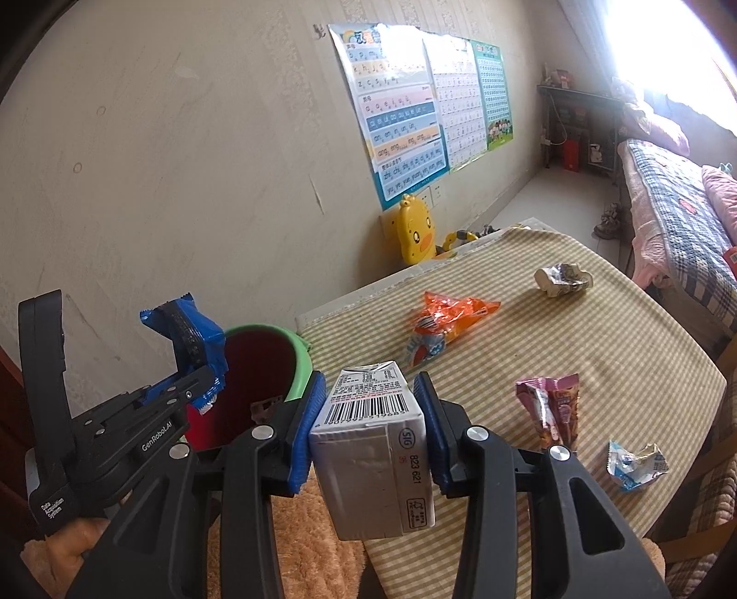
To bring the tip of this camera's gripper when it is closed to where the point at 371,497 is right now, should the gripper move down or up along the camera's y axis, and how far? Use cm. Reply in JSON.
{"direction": "down", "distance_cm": 2.4}

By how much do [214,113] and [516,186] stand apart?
1.706 meters

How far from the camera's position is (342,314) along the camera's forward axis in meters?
0.451

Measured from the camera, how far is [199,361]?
0.616 feet

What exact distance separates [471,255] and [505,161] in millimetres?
1254

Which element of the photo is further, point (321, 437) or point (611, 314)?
point (611, 314)

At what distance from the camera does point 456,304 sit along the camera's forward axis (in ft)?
1.146

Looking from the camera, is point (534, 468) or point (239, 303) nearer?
point (534, 468)

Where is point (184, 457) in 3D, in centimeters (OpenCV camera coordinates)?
(-5.3, 4.2, 6.1)

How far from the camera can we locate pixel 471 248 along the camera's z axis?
0.493m

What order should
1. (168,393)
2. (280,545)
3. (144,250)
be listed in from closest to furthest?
1. (168,393)
2. (280,545)
3. (144,250)

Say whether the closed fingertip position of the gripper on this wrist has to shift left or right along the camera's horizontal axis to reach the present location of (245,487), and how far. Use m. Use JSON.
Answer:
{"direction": "left", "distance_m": 0.031}

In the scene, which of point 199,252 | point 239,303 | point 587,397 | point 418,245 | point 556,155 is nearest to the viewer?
point 587,397

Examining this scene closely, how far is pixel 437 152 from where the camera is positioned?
885 millimetres

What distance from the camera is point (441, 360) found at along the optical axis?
0.343 m

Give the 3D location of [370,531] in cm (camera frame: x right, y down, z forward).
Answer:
(0.1, 7.8, 7.7)

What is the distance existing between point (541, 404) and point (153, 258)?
0.640 metres

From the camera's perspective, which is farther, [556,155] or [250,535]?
[556,155]

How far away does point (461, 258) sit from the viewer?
1.572 ft

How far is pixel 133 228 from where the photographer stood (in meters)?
0.373

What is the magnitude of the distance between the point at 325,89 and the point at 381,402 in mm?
714

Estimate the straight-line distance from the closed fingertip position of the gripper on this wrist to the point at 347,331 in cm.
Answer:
29.4

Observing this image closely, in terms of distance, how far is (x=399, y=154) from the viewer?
0.769m

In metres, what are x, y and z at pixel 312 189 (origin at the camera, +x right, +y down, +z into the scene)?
(-0.136, -0.291, 0.625)

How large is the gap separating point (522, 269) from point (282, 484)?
470 millimetres

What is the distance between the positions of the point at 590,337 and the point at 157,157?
76.1cm

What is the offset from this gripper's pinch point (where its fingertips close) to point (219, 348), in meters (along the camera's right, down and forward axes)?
(-0.121, -0.006, 0.075)
